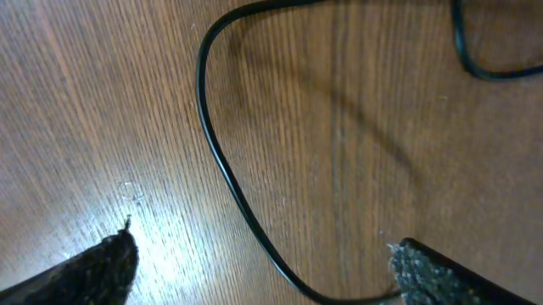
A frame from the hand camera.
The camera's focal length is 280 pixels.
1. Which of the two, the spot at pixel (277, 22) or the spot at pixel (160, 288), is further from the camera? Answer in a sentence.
The spot at pixel (160, 288) is the farther one.
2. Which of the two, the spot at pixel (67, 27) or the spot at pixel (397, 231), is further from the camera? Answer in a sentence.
The spot at pixel (397, 231) is the farther one.
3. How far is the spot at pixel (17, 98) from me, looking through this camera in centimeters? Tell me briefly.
Somewhere near 12 centimetres.
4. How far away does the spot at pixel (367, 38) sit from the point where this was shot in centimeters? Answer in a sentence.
That's 11 centimetres.
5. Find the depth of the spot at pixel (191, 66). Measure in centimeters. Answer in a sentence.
It's about 11 centimetres away.
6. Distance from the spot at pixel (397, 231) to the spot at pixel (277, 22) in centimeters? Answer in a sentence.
It's about 12 centimetres.
